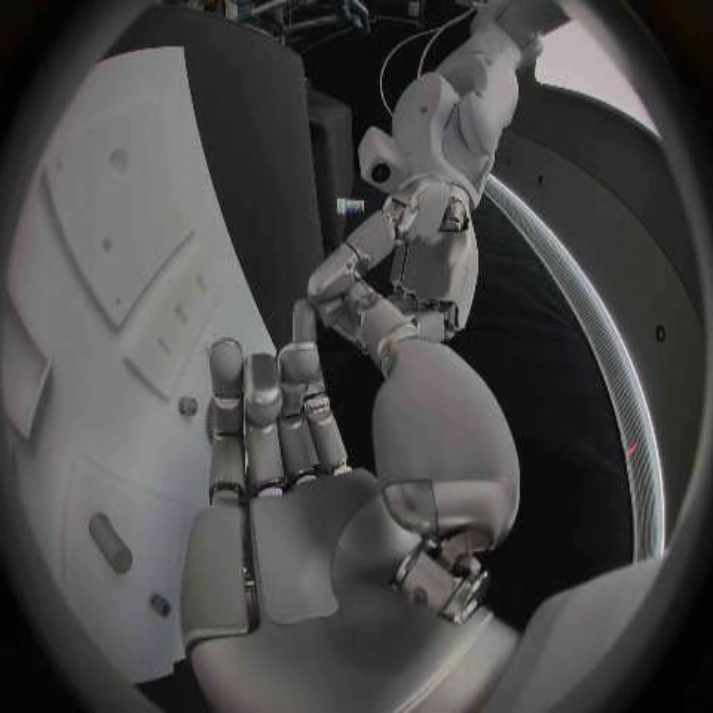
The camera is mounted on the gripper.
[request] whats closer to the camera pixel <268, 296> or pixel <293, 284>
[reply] That would be pixel <268, 296>.
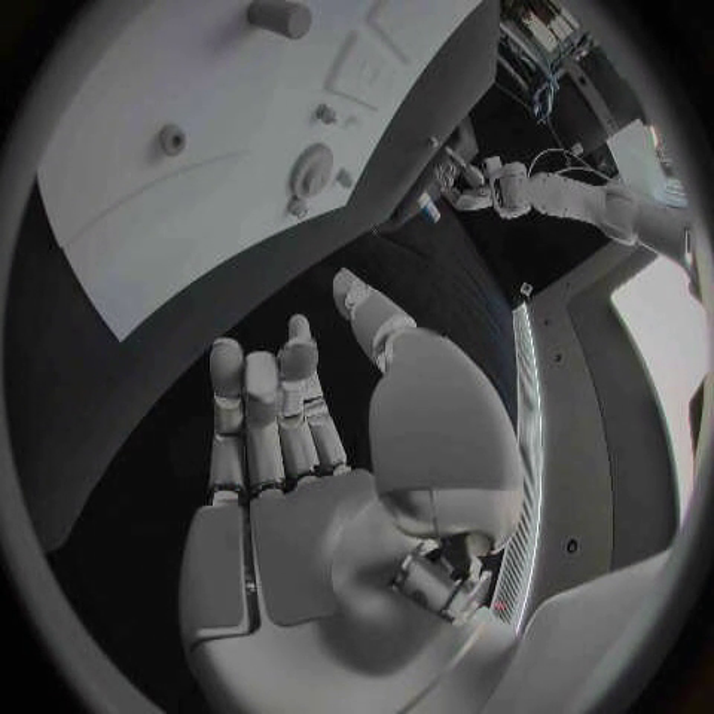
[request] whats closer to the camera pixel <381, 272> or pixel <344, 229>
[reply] That would be pixel <344, 229>.
